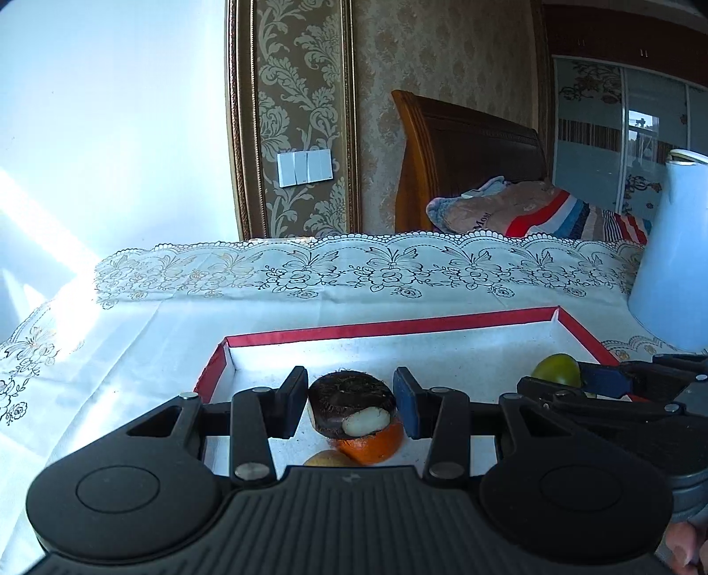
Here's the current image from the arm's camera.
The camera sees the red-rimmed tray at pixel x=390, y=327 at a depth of 27 centimetres.
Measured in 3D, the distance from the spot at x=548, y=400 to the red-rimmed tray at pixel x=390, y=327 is 15 centimetres.
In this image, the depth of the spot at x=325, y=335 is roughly 27 centimetres.
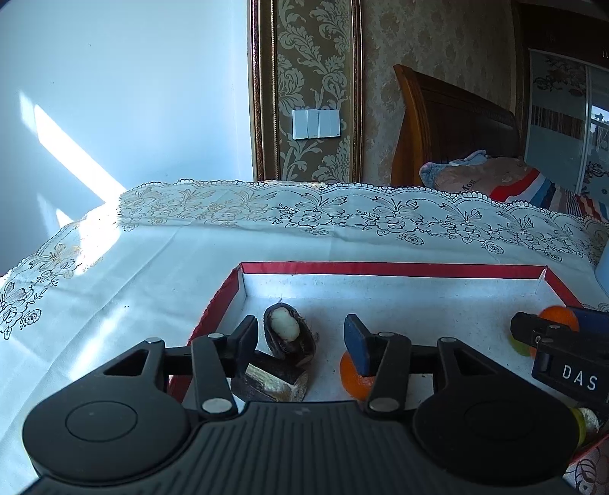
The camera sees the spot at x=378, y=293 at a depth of 24 centimetres.
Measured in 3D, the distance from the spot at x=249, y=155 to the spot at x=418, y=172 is 68 centimetres.
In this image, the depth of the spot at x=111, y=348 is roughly 19 centimetres.
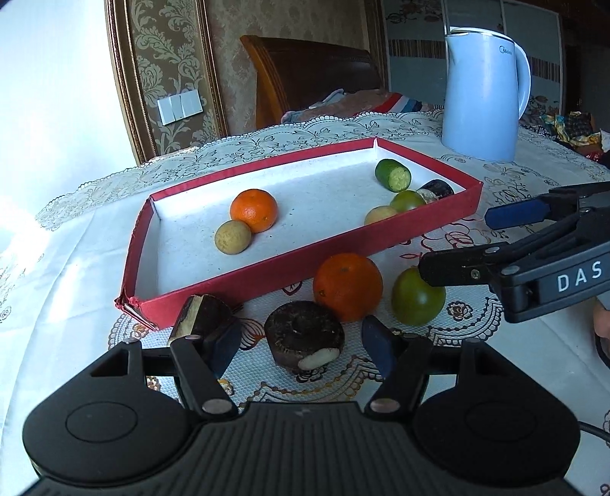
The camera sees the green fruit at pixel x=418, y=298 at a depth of 15 centimetres.
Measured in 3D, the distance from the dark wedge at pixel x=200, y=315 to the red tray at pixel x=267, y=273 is 5 centimetres.
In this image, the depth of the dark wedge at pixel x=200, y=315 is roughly 15 centimetres.
